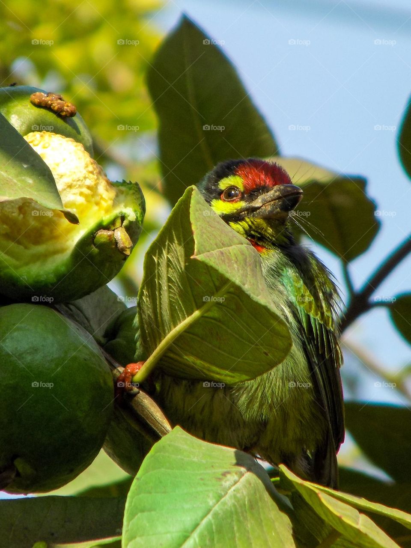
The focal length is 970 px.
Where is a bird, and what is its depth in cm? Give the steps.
Pixel: (311, 319)
Opposite edges: (264, 160), (278, 465)
Apparent size = sqrt((278 - 264)^2 + (465 - 160)^2) = 305 px
Physical size: about 13.9 cm
Distance = focal length * physical size / apparent size = 970 * 13.9 / 305 = 44.2 cm
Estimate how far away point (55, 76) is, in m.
0.649
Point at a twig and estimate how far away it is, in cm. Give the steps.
Pixel: (140, 408)
Opposite edges: (101, 349), (161, 436)
Apparent size = sqrt((161 - 101)^2 + (436 - 349)^2) = 106 px
Physical size: about 3.6 cm
Distance = focal length * physical size / apparent size = 970 * 3.6 / 106 = 32.9 cm
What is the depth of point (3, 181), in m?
0.292
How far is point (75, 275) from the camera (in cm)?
32.3
